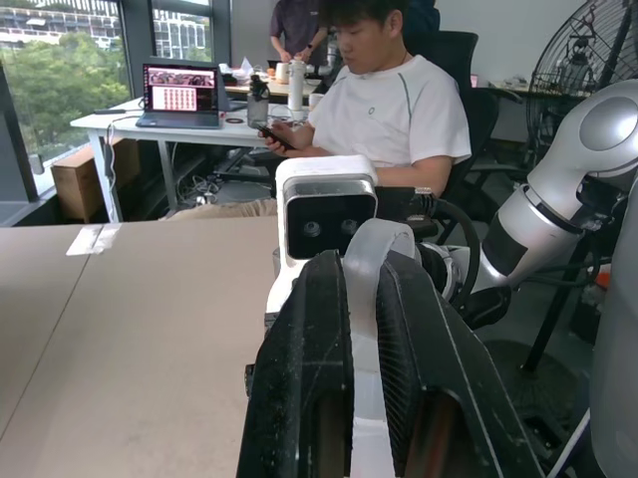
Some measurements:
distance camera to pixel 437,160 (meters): 0.900
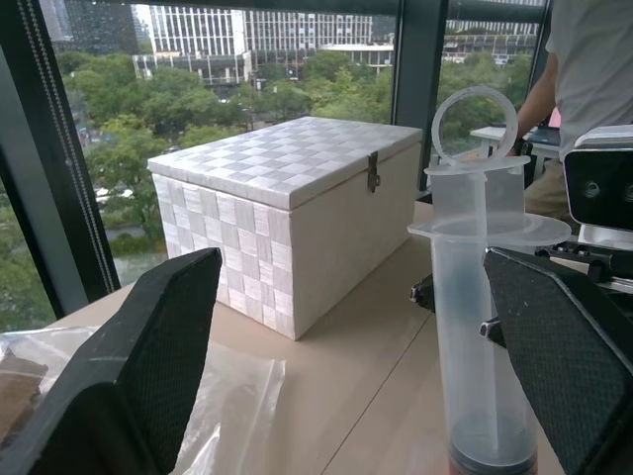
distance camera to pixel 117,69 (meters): 0.697
